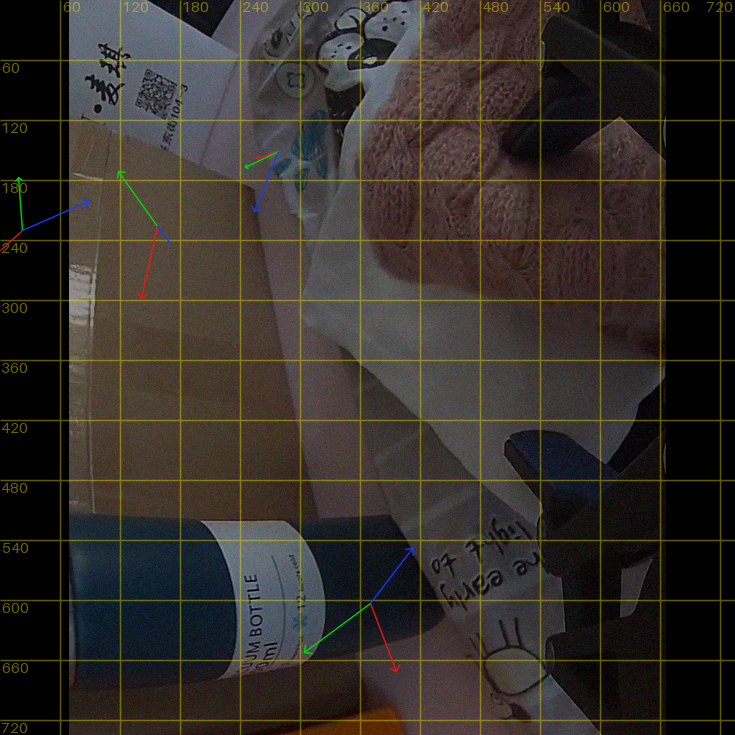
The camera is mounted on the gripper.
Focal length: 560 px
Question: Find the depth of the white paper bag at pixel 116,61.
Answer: Around 0.447 m

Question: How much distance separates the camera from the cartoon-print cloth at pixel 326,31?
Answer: Around 0.359 m

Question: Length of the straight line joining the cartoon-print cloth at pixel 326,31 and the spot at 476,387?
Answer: Around 0.312 m

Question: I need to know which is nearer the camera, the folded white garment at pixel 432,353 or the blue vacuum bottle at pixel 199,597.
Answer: The blue vacuum bottle

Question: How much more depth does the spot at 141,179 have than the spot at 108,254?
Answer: Around 0.050 m

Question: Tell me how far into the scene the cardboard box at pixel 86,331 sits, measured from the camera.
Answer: Around 0.288 m

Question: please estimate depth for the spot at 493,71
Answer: Around 0.136 m

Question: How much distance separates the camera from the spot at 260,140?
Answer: Around 0.419 m

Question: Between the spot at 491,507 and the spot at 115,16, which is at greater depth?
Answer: The spot at 115,16

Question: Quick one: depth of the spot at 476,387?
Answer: Around 0.189 m

